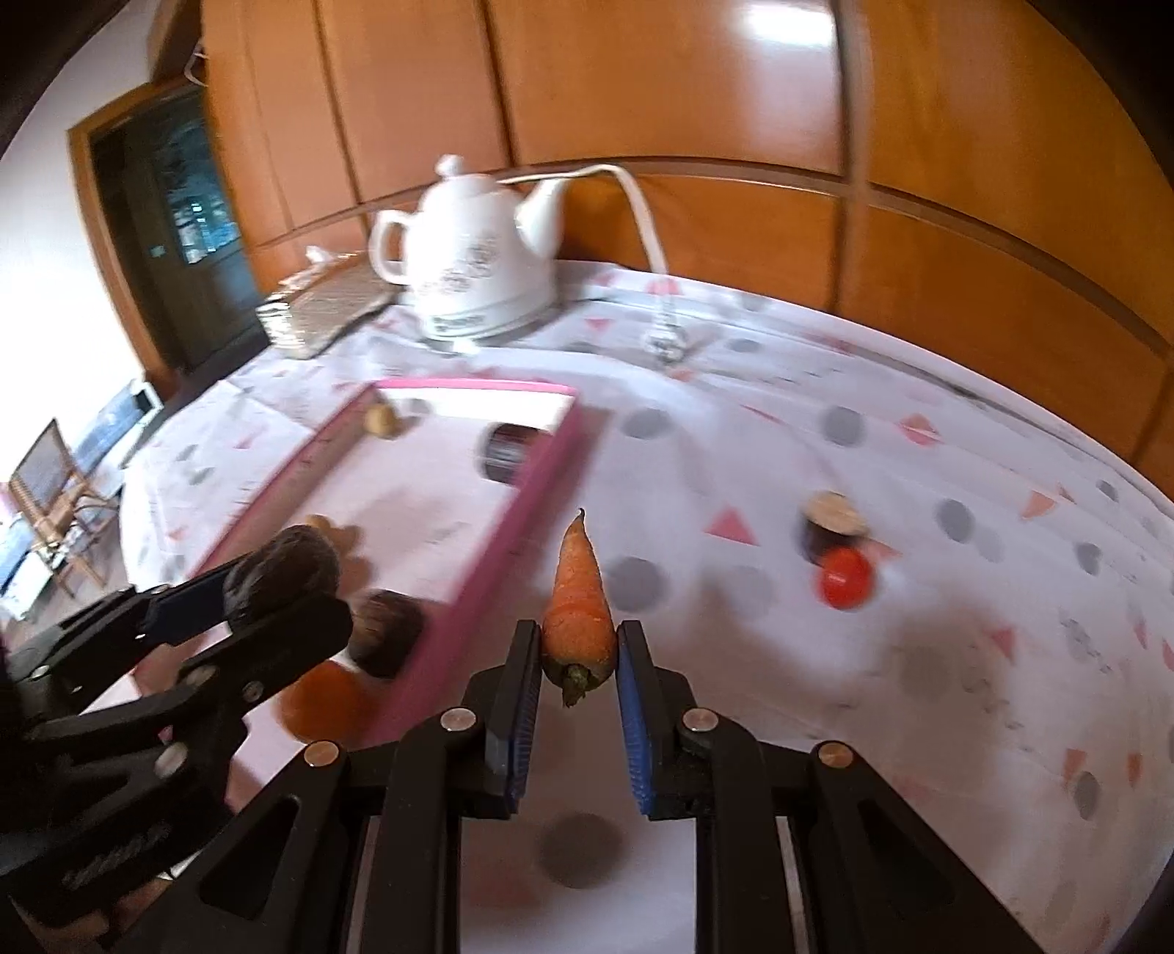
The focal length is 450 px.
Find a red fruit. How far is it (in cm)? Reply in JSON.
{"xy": [845, 574], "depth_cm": 17.8}
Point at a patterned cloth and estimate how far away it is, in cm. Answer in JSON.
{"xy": [776, 402], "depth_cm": 27.8}
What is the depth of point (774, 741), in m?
0.15
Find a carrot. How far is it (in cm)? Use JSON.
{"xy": [577, 627], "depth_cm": 11.2}
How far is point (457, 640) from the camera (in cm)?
18.6
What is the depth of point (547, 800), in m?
0.14
